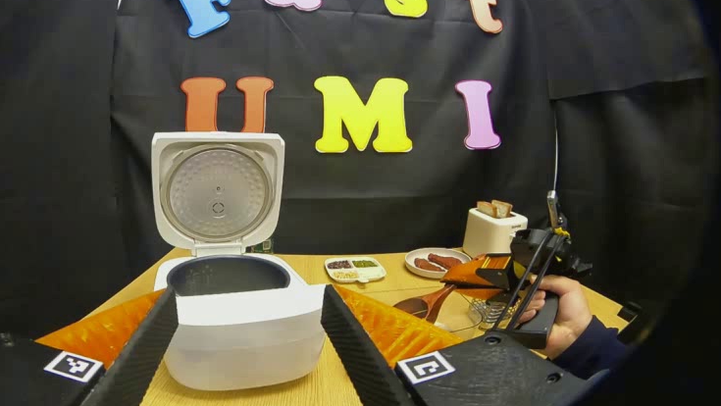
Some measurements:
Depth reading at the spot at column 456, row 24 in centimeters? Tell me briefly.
97.8 centimeters.

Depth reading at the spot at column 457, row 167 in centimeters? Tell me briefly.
109.3 centimeters.

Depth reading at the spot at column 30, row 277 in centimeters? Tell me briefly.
44.5 centimeters.

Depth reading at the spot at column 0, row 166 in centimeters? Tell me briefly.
34.1 centimeters.

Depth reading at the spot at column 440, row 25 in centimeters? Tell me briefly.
97.6 centimeters.

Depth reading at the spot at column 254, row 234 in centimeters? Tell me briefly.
55.5 centimeters.

